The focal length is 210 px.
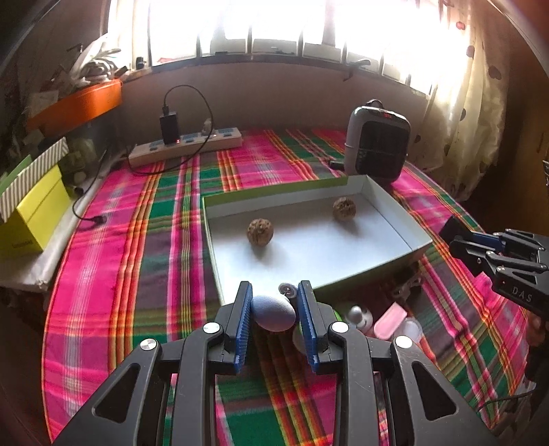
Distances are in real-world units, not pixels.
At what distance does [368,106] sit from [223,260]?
35.4 centimetres

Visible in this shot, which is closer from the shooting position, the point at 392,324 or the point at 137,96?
the point at 392,324

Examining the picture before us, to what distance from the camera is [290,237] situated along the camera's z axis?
9.51 inches

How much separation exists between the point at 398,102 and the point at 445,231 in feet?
2.161

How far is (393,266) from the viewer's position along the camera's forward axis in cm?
19.2

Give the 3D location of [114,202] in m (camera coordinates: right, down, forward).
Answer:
(-0.269, -0.051, 0.278)

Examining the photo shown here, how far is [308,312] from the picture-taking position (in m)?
0.089

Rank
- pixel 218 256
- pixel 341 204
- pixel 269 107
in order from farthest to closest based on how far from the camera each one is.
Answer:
pixel 269 107 → pixel 341 204 → pixel 218 256

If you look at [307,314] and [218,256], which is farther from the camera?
[218,256]

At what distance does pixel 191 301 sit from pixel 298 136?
47.2 centimetres

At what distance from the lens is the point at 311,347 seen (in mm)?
72

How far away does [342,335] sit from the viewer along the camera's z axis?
7.1cm

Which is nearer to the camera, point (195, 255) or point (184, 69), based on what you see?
point (195, 255)

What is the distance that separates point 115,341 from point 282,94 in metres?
0.625

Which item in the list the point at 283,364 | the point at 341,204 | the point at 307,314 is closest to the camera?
the point at 307,314

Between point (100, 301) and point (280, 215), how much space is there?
0.242 metres

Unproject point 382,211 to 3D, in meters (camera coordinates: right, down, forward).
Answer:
(0.157, -0.031, 0.278)

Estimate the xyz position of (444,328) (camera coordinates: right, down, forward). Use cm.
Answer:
(18.6, 10.5, 15.7)

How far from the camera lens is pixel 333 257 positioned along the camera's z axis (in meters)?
0.224

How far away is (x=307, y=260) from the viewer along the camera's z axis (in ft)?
0.717

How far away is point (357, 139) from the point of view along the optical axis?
11.79 inches

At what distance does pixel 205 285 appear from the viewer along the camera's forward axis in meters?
0.192

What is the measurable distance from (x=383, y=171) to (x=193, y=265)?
0.333 m
